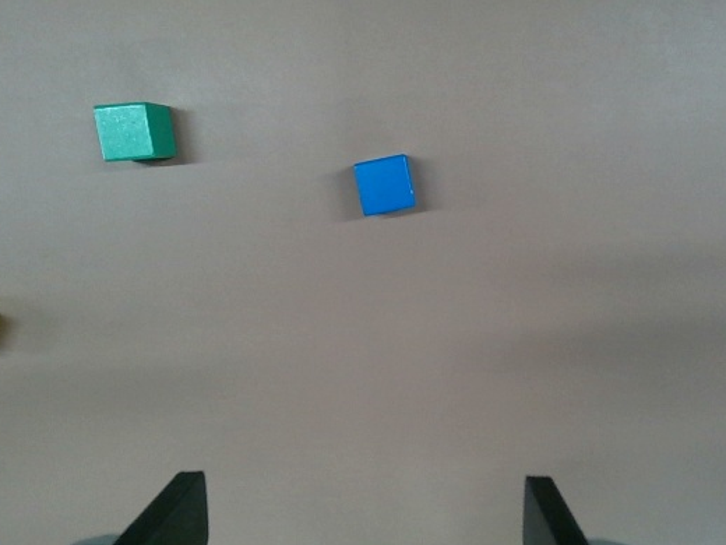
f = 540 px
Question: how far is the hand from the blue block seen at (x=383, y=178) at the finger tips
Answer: 363 mm

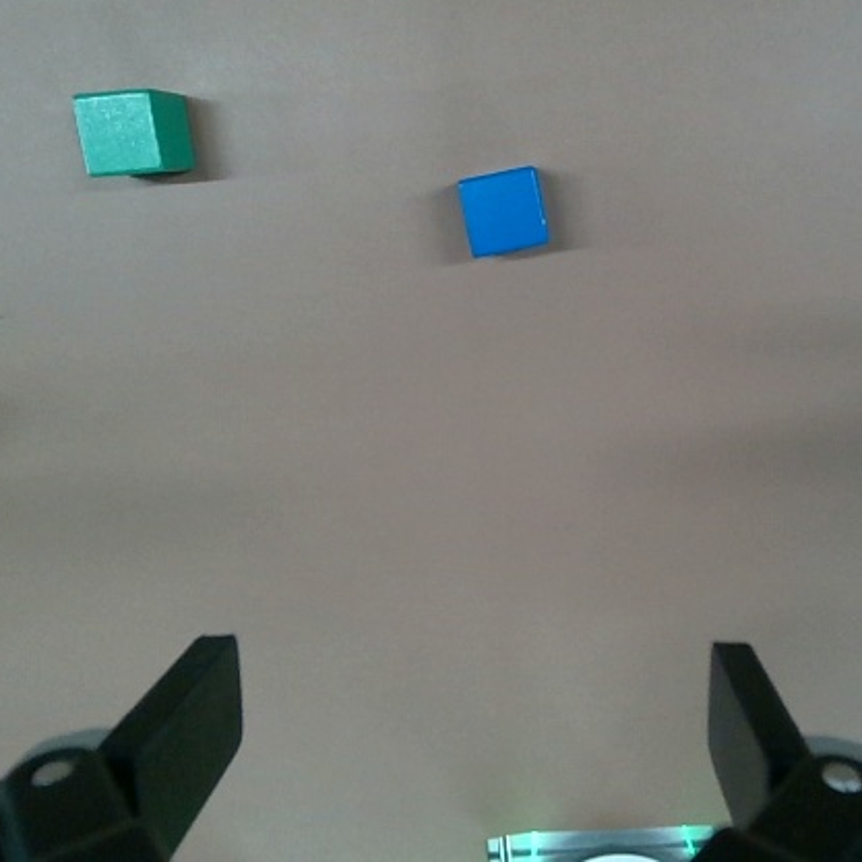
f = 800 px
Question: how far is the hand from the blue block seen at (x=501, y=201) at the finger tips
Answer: 363 mm

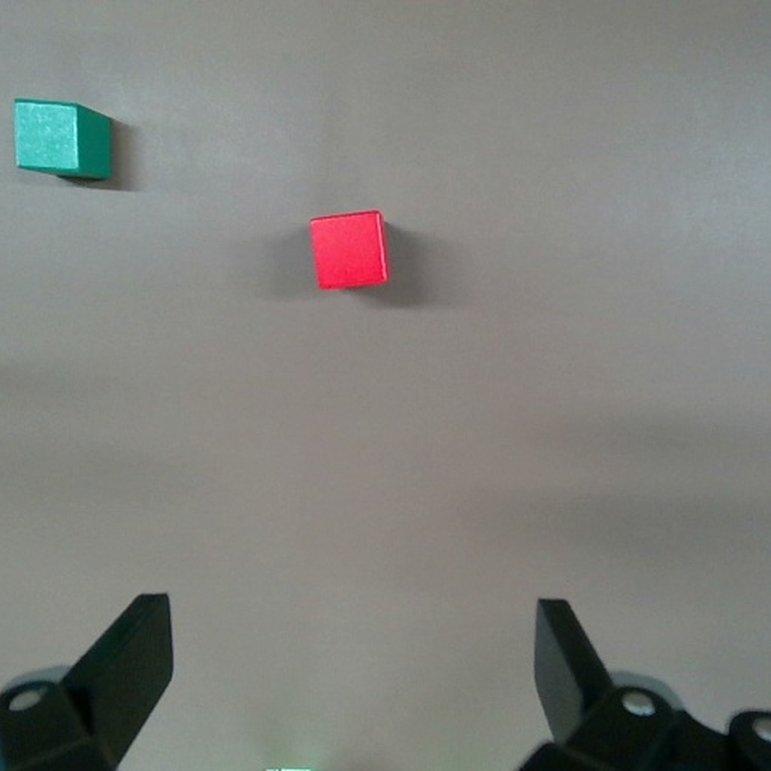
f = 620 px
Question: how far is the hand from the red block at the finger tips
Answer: 320 mm

